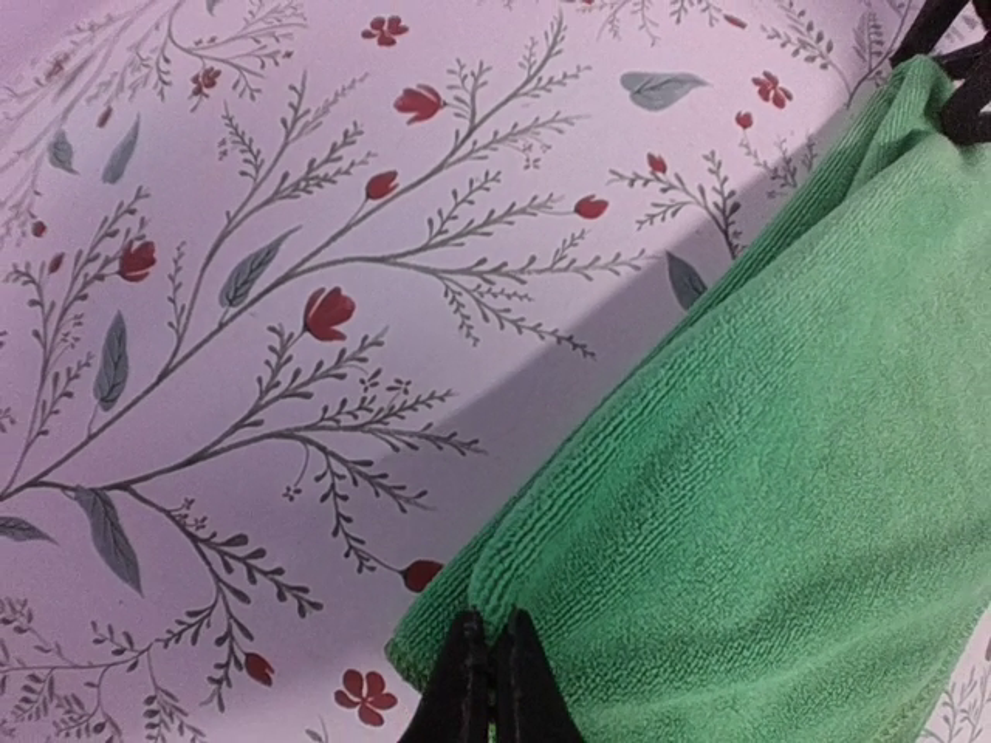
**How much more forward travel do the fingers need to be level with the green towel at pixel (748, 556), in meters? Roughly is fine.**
Close to 0.02 m.

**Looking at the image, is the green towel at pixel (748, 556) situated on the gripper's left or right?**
Right for the green towel at pixel (748, 556).

